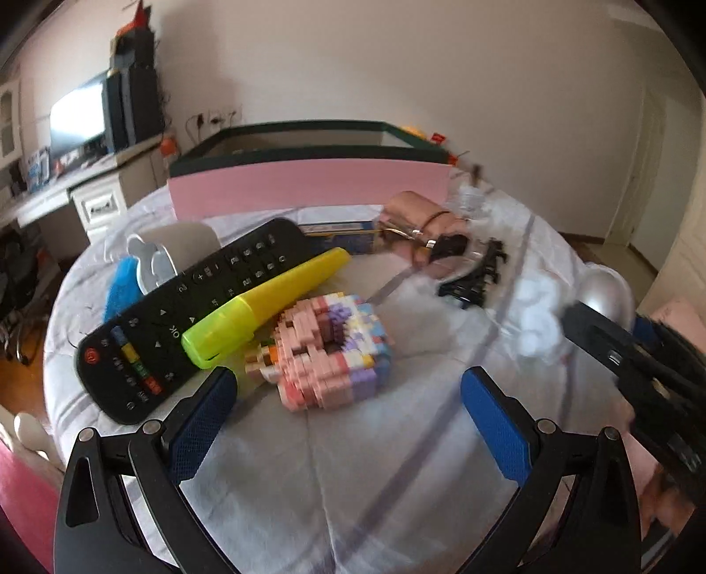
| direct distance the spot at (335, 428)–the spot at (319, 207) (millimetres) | 202 |
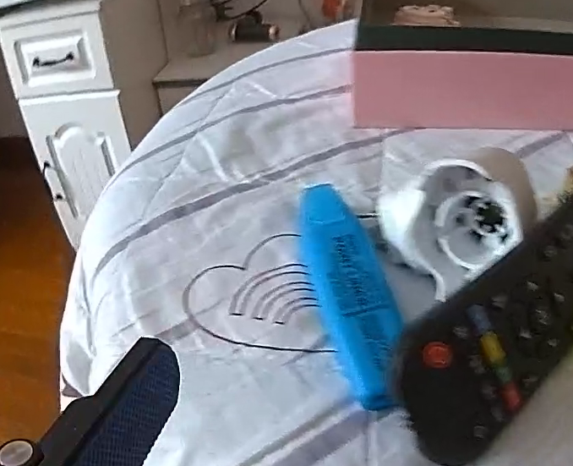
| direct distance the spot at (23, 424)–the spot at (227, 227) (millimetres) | 1019 |
